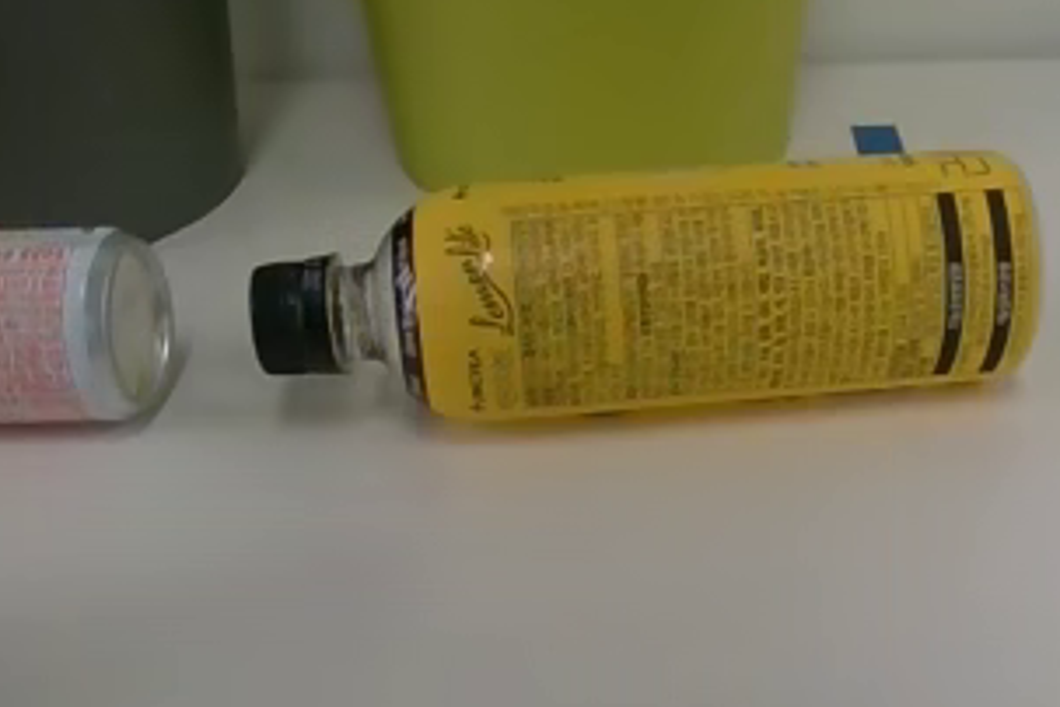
The actual length of the yellow black-capped bottle is close to 20 centimetres.
The width of the yellow black-capped bottle is 6 centimetres.
From the lens, the yellow black-capped bottle is about 34 centimetres away.
